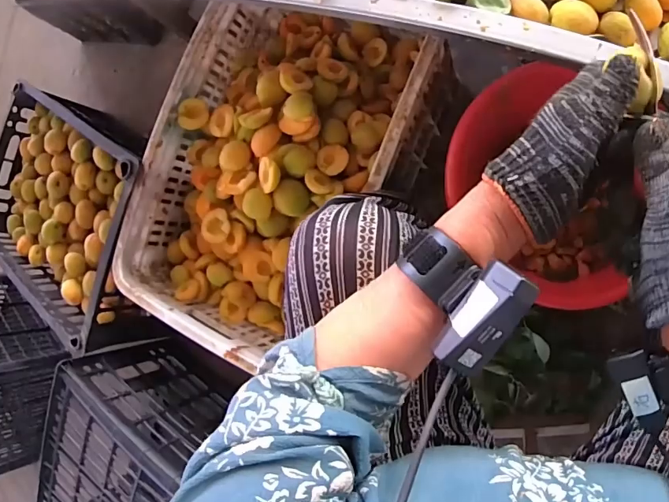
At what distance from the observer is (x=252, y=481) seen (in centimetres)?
24.2

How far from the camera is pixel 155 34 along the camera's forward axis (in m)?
0.959

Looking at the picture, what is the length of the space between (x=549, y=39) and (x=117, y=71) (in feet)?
3.291

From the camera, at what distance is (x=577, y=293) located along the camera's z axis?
563mm

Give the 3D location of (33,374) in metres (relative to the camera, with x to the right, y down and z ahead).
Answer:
(-0.739, 0.300, 0.974)

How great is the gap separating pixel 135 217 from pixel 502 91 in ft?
1.765

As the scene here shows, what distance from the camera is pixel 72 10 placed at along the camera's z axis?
2.886 ft

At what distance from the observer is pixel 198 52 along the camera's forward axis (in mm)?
662

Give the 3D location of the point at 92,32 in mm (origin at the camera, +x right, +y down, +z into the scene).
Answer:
(-639, -508, 1017)

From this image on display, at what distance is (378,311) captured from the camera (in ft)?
0.997

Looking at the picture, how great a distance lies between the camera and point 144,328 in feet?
3.267

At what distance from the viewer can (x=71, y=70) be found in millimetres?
1080

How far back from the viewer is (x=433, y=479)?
28.0cm

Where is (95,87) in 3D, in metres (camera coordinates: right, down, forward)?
(-0.610, -0.373, 1.042)
